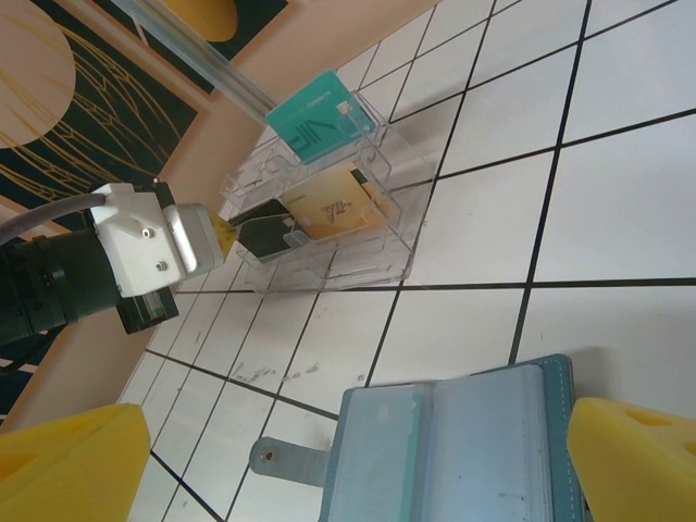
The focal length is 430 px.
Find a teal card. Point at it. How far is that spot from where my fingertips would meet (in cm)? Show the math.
Where the fingertips would meet: pixel (357, 424), depth ≈ 9.3 cm
Teal card: pixel (312, 122), depth ≈ 33.3 cm
Ahead = object depth − fingertip depth = 33.3 − 9.3 = 24.0 cm
Right of the fingertips ≈ -2.9 cm
Down from the fingertips ≈ -14.6 cm
Total distance = √(ahead² + right² + down²) = √(24.0² + (-2.9)² + (-14.6)²) = 28.2 cm
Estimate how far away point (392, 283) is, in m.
0.33
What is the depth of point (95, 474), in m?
0.08
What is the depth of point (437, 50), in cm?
46.4
